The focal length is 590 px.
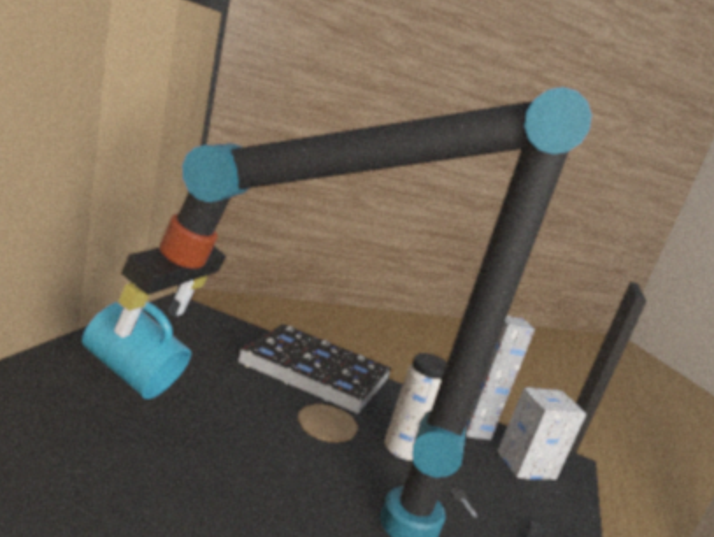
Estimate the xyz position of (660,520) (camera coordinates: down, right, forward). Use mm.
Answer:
(1040, 1253, 2326)

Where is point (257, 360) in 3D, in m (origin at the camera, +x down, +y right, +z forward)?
(0.156, -0.166, 0.975)

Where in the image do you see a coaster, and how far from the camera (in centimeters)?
[327, 423], 86.9 centimeters

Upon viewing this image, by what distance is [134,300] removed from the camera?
2.099 feet

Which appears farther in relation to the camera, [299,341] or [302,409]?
[299,341]

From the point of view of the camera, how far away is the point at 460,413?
633 millimetres

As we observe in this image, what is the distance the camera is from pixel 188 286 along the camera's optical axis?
2.431 feet

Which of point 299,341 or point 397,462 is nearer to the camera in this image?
point 397,462

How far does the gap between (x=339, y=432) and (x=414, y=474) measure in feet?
0.689

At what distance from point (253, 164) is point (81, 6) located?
37.1 cm

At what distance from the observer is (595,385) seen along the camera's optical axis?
186.4 cm

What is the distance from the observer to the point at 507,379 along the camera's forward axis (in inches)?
36.09

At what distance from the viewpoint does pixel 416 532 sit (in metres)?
0.662

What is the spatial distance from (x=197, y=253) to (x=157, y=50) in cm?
43.6

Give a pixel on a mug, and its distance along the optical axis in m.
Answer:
(137, 350), 0.700 m

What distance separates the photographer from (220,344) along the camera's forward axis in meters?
1.030

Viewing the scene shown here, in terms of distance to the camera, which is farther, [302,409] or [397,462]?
[302,409]

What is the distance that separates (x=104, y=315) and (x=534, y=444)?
61.8 cm

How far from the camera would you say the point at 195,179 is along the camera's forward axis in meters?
0.618

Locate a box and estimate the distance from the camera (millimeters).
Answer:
(541, 434), 845 millimeters
